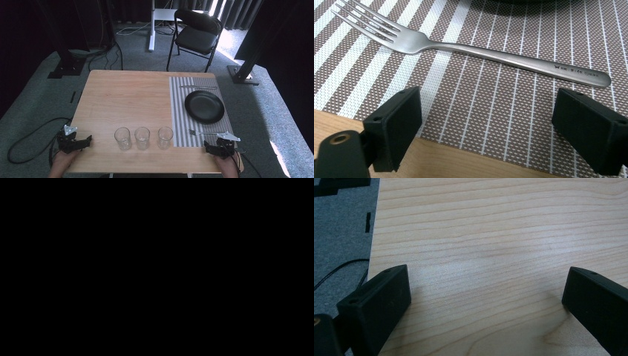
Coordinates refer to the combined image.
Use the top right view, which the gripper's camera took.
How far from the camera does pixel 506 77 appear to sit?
4.48 inches

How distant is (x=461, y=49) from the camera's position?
119 mm

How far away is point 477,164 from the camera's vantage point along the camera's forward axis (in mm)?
89

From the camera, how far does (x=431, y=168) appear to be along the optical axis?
0.291ft

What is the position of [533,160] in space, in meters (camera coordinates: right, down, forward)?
(0.035, 0.040, 0.090)

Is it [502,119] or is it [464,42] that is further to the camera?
[464,42]

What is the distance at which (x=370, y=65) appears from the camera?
0.392 ft

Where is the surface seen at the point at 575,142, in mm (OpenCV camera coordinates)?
(47, 24, 73)

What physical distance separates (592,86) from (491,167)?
87mm

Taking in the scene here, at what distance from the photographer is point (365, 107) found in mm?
104

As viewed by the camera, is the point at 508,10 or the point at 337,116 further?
the point at 508,10

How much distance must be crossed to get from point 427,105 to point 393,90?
2.7 cm

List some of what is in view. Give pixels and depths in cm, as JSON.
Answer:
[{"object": "fork", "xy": [477, 50], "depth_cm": 11.8}, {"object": "placemat", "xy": [492, 111], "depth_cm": 10.3}]

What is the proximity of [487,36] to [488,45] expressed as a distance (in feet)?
0.033

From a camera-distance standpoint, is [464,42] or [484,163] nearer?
[484,163]

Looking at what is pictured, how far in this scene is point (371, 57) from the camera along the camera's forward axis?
0.122 m

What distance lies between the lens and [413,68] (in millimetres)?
118

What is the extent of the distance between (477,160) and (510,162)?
18 millimetres
